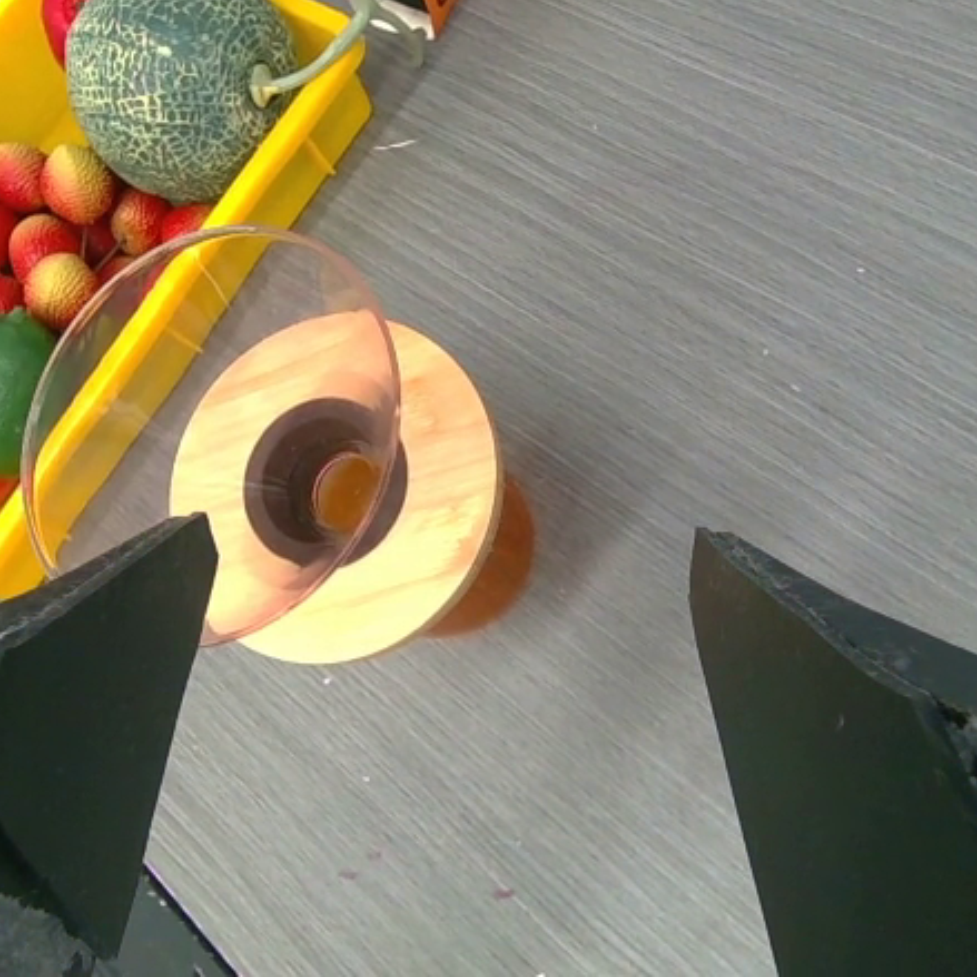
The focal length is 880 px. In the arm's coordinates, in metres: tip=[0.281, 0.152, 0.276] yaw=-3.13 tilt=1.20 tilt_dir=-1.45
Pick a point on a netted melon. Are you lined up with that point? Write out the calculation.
Netted melon: at (170, 41)
Spot straight below the gripper: (616, 653)
Offset right in the image ≈ -0.179 m
Offset up in the image ≈ 0.272 m
Image right, in the arm's axes = (cos(yaw), sin(yaw)) = (cos(-3.13), sin(-3.13)) = (-1.000, -0.012)
Image up, in the arm's axes = (-sin(yaw), cos(yaw)) = (0.012, -1.000)
Move = offset right × image right + offset up × image up = -0.179 × (-1.000, -0.012) + 0.272 × (0.012, -1.000) = (0.182, -0.270) m
Goal = tip + move = (0.281, 0.152) + (0.182, -0.270) = (0.463, -0.118) m
Distance to move = √(0.182² + (-0.270)²) = 0.326 m
Lined up (within 0.02 m)? 0.326 ≥ 0.02, so no
